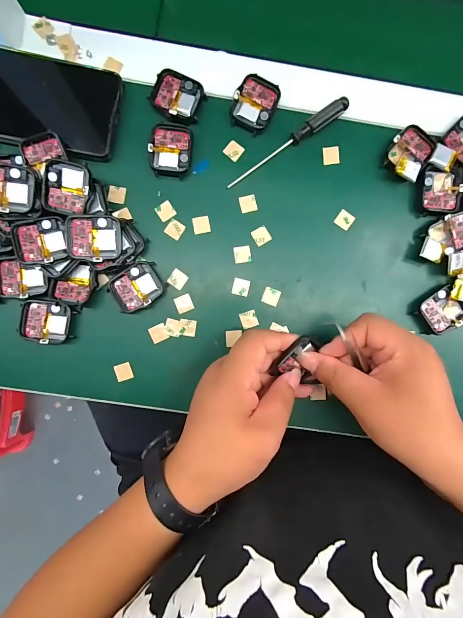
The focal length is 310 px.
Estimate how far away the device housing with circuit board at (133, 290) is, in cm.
28.1
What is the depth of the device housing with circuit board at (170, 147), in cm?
28.2
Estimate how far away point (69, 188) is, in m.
0.251
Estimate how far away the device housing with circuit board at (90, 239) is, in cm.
25.8
